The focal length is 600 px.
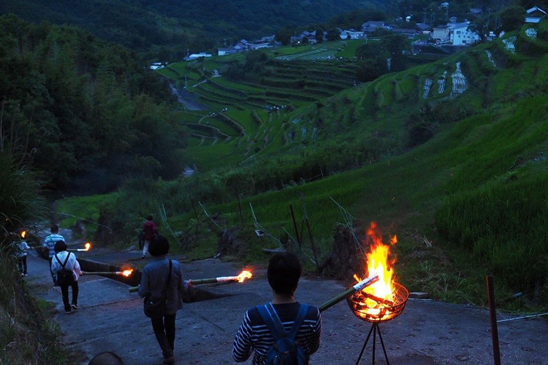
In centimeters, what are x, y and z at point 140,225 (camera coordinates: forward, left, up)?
(2082, 467, -151)

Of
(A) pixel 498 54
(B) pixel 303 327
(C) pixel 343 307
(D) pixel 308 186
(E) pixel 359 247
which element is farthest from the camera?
(A) pixel 498 54

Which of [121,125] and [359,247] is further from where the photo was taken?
[121,125]

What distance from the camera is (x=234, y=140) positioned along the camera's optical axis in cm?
5873

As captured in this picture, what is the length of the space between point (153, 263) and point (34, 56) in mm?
37295

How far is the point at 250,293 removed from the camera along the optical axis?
9046mm

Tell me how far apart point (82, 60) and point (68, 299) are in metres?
47.7

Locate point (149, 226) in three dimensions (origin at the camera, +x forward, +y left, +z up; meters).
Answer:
(14.78, 3.08, -1.10)

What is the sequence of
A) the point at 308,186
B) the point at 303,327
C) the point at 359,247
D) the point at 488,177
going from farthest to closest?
the point at 308,186, the point at 488,177, the point at 359,247, the point at 303,327

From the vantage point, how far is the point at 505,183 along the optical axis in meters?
9.41

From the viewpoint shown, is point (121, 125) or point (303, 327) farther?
point (121, 125)

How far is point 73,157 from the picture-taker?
120ft

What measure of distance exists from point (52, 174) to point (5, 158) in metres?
29.7

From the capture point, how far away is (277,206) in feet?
50.5

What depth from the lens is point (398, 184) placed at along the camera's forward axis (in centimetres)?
1241

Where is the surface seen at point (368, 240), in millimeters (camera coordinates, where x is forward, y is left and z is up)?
(8790, -1397, -850)

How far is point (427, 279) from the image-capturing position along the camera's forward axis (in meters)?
7.54

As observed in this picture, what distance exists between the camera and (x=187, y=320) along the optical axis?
305 inches

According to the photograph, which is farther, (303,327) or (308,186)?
(308,186)

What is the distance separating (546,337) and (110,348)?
464 centimetres

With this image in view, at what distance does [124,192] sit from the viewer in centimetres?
2542

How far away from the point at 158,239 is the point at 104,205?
2004 centimetres

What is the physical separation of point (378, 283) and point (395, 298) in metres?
0.17
